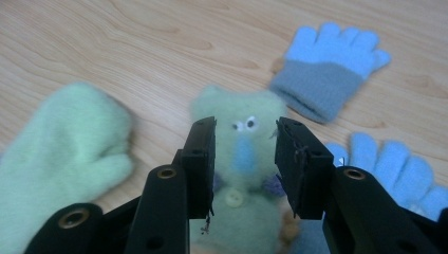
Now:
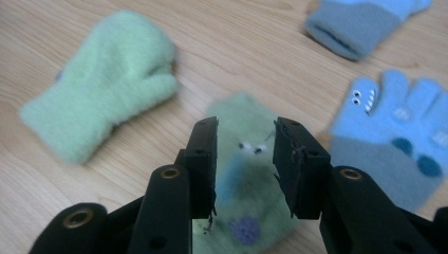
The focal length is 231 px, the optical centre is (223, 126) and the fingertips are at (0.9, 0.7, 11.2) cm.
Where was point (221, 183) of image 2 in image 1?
out of view
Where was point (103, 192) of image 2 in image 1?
out of view
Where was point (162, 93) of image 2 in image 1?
[113, 178]
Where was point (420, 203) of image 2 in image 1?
out of view
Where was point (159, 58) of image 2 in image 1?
[111, 138]
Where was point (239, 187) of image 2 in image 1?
out of view
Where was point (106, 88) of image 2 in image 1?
[48, 178]
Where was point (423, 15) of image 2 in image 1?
[384, 70]
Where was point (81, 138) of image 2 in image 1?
[13, 244]
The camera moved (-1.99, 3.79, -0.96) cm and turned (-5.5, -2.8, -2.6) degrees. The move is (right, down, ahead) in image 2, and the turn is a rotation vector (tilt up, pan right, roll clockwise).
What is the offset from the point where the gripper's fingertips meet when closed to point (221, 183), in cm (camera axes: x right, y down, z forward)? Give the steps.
Match in image 1: out of view, so can't triangulate
Depth by eye ≈ 10.3 cm
Right of the camera = (x − centre x) × depth / focal length = (221 − 223) × 10.3 / 231 = -0.1 cm
Down from the camera = (y − centre y) × depth / focal length = (183 − 126) × 10.3 / 231 = 2.5 cm
From the fingertips = (right, down, depth) − fingertips = (-0.1, 2.5, 10.3) − (0.9, 0.7, 11.2) = (-1.0, 1.8, -0.9) cm
Is that point where the fingertips would close? maybe
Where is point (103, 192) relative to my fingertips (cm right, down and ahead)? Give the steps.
Match in image 1: out of view, so can't triangulate
Depth by eye ≈ 14.5 cm
Right of the camera ≈ -7.7 cm
Down from the camera ≈ 4.1 cm
From the fingertips = (right, down, depth) − fingertips = (-7.7, 4.1, 14.5) − (0.9, 0.7, 11.2) = (-8.6, 3.4, 3.3) cm
Is that point where the fingertips would close? no
